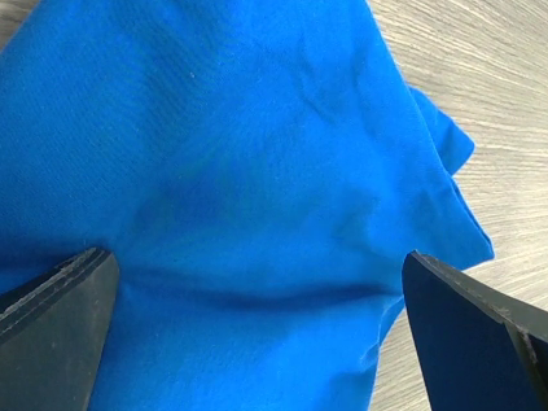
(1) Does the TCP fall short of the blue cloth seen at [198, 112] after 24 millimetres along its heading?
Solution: Yes.
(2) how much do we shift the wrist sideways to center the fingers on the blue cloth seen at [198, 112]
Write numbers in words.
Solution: Seventeen millimetres to the left.
